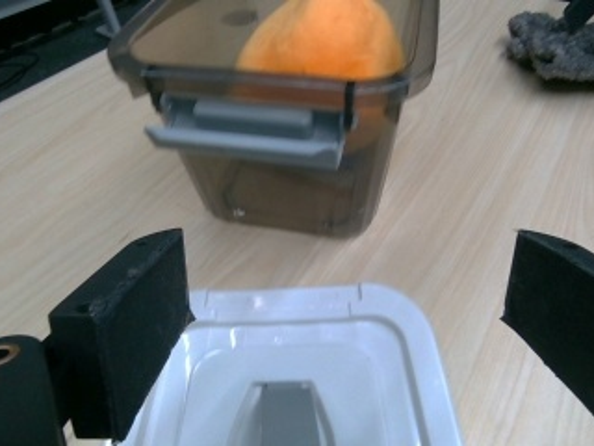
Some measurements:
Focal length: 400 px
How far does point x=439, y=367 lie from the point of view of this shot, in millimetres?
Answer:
I'd say 207 millimetres.
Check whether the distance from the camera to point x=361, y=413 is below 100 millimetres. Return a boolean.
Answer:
false
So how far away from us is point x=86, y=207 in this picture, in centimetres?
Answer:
31.6 centimetres, roughly.
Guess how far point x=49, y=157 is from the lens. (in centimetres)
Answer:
Close to 36.0 centimetres.
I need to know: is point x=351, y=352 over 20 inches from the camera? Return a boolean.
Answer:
false
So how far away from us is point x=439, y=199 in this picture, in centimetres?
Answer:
The camera is 29.9 centimetres from point x=439, y=199.
